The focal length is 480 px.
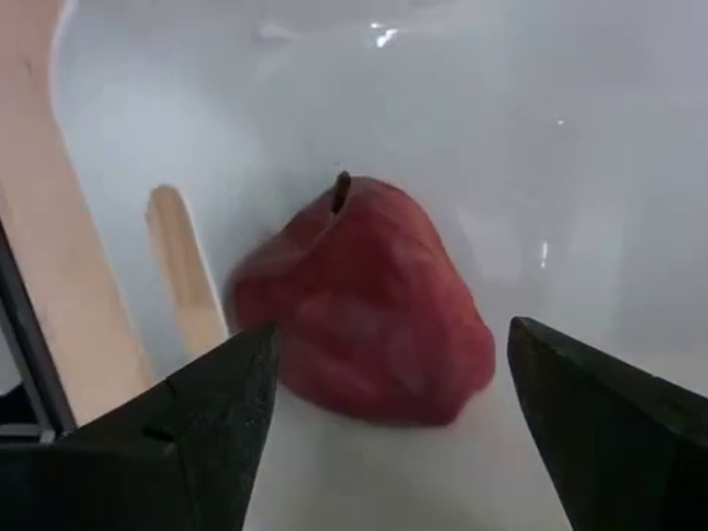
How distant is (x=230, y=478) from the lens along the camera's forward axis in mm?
76

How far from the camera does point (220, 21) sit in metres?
0.176

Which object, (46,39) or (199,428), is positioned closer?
(199,428)

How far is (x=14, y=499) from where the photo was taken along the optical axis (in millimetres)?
35

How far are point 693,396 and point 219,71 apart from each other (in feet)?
0.583

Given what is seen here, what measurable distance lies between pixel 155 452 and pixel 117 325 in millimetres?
198

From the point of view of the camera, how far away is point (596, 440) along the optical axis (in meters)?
0.077

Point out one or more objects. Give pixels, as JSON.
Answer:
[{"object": "pale wooden stick", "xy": [186, 273]}, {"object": "red fruit", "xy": [363, 303]}]

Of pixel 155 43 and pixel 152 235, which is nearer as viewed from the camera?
pixel 155 43

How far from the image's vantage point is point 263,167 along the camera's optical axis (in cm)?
19.2

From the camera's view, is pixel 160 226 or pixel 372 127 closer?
pixel 372 127

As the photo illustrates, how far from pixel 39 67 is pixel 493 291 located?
0.201 meters

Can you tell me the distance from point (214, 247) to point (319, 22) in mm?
99

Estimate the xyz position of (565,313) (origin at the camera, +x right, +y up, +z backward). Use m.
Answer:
(0.081, -0.018, -0.183)

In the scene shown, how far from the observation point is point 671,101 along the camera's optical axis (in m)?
0.155

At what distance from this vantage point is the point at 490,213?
0.177m

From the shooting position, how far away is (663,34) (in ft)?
0.489

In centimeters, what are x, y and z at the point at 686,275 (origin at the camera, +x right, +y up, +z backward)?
(12.1, -0.3, -17.1)
